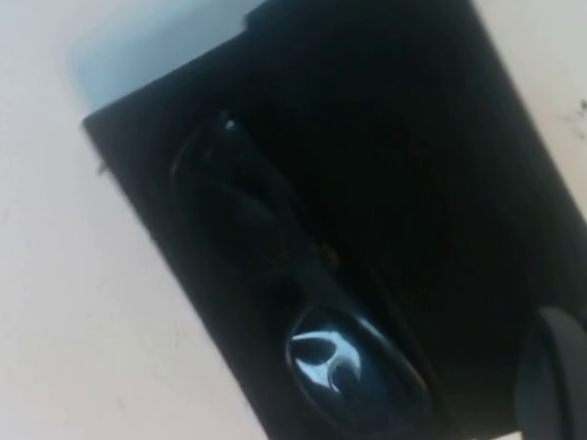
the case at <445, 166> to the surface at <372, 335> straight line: 7.0 cm
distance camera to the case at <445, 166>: 24.7 cm
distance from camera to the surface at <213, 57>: 26.4 cm
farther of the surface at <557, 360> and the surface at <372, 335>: the surface at <372, 335>
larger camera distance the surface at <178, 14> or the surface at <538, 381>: the surface at <178, 14>
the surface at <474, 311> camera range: 25.3 cm
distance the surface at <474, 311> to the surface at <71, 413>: 16.3 cm
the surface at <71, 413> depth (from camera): 27.8 cm
